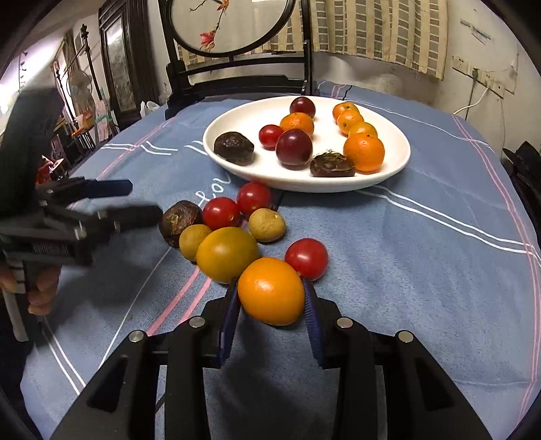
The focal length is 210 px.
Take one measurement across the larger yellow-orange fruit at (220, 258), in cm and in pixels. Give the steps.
Physical size ≈ 3.8 cm
Endpoints: (205, 274), (247, 232)
Size in pixels = √((247 - 205)² + (274 - 232)²) = 59 px
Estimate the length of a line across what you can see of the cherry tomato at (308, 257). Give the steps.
Physical size ≈ 2.8 cm
Endpoints: (294, 242), (324, 273)
Size in pixels = √((324 - 294)² + (273 - 242)²) = 43 px
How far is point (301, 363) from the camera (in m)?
0.103
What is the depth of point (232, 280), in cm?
11.4
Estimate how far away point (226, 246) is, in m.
0.120
